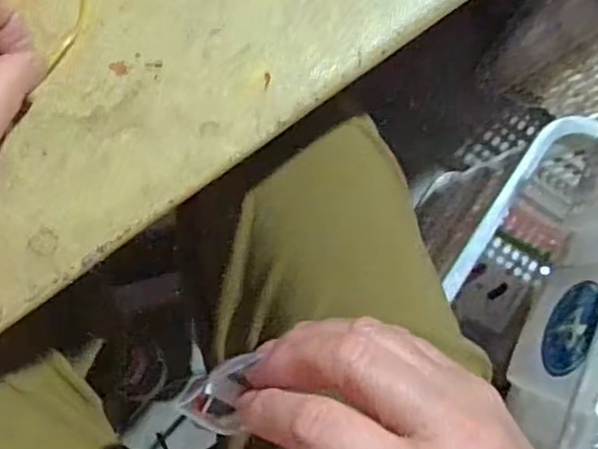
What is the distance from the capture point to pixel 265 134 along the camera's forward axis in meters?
0.273

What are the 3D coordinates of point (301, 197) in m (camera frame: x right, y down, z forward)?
(-0.001, -0.015, 0.357)

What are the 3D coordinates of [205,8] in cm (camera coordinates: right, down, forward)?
(-4.1, -9.4, 27.3)

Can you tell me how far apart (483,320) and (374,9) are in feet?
2.465

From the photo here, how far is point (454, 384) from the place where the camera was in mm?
245

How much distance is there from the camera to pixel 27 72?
228 mm

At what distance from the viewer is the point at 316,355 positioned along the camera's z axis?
0.781ft

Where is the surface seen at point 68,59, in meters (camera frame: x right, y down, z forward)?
(-0.100, -0.072, 0.262)

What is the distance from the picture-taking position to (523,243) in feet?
3.261

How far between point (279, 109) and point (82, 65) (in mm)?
87

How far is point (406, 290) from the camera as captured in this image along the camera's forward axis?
399 mm

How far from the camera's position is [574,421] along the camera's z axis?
540 mm

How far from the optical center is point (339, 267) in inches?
14.53

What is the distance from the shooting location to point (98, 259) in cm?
25.7

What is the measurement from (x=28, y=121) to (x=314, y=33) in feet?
0.423

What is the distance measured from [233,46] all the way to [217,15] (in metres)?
0.016

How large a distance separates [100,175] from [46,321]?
42.0 centimetres

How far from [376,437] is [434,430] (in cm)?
1.9
